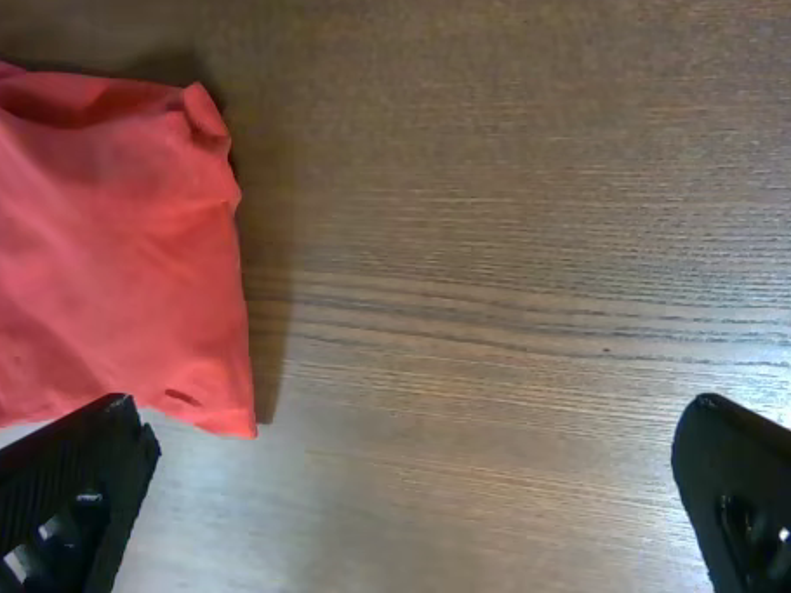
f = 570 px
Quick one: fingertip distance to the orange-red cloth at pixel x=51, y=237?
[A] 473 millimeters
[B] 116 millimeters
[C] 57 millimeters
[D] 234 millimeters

D

